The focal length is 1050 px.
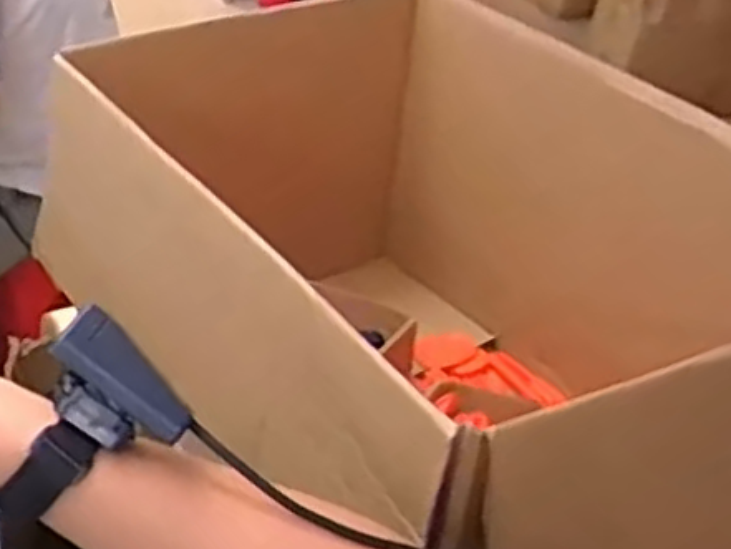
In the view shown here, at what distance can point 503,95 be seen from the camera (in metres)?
1.03

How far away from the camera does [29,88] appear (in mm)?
1221

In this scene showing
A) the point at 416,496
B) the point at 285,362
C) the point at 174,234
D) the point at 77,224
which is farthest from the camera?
the point at 77,224

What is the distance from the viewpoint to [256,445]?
2.252 ft

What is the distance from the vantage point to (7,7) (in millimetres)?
1183

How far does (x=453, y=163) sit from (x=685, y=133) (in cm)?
32.0

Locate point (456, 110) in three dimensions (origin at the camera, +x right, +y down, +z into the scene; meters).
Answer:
(0.086, -0.162, 1.097)

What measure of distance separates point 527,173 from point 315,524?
0.67 meters

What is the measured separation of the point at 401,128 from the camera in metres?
1.17

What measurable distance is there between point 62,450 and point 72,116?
48.3 cm

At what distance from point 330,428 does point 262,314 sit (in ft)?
0.31

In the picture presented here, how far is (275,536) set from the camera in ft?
1.50

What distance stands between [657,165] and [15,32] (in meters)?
0.72

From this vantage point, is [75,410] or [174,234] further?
[174,234]

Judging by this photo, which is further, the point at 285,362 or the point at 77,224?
the point at 77,224

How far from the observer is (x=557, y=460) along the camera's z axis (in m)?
0.57

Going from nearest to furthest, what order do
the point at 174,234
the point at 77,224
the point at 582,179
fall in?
the point at 174,234
the point at 77,224
the point at 582,179

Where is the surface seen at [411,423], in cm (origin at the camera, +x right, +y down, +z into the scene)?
(2.3, 7.8, 55.4)

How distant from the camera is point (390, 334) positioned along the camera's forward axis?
1034mm

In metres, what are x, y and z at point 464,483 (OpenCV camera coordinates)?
(0.049, 0.106, 0.542)

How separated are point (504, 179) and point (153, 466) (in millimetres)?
719

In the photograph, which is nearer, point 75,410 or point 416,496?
point 75,410

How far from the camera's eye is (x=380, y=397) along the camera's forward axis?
57.4 cm
